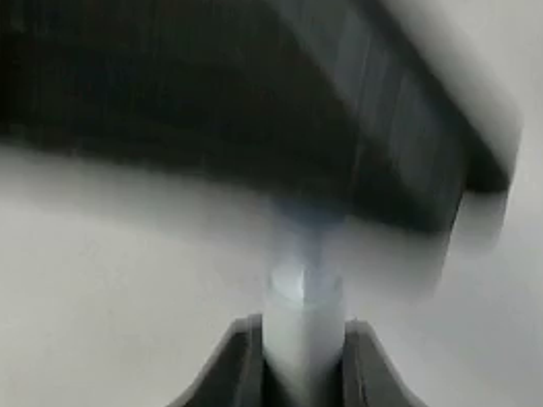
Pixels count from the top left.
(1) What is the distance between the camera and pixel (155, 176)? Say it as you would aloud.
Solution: Eleven centimetres
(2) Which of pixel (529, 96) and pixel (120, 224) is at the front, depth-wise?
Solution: Pixel (529, 96)
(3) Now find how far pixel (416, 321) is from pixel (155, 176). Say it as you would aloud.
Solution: Nineteen centimetres
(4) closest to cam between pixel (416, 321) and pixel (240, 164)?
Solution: Pixel (240, 164)
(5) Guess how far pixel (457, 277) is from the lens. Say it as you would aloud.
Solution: Twenty-nine centimetres
